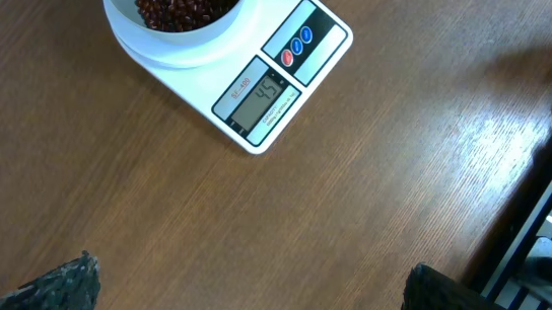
> The surface at (224, 267) — depth?
1: 11.8 inches
2: 20.8 inches
1
> Quick one: depth of the surface at (328, 283)?
1: 24.6 inches
2: 12.0 inches
3: 50.4 inches
2
> Check whether the distance from the camera to the surface at (101, 206) exceeds 6 inches.
1: Yes
2: No
1
> What depth would a depth sensor at the camera report for the surface at (503, 235)?
1: 6.6 inches
2: 12.6 inches
2
